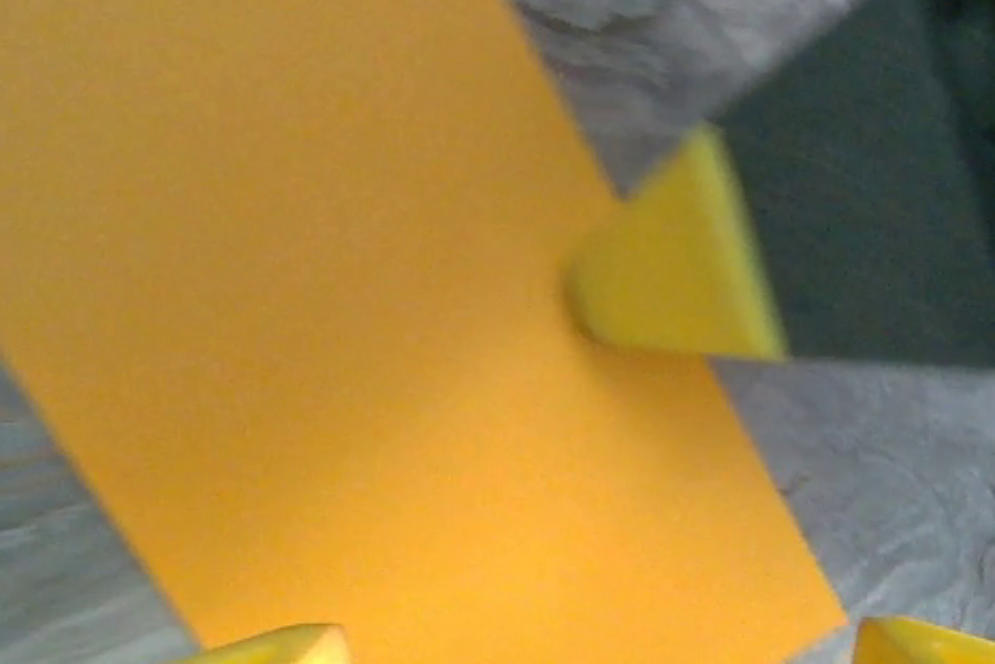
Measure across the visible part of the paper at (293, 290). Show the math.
Real span ≈ 9.9 cm
Opposite edges: (61, 443), (562, 113)
Apparent span = √((562 - 61)² + (443 - 113)²) = 600 px
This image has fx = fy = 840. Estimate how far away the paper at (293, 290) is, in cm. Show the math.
Depth = focal length × real span / apparent span = 840 × 9.9 / 600 = 13.9 cm
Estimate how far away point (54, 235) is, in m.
0.131
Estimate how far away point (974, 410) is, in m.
0.264
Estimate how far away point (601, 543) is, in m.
0.146
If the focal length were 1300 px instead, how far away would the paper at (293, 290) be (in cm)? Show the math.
Depth = focal length × real span / apparent span = 1300 × 9.9 / 600 = 21.4 cm
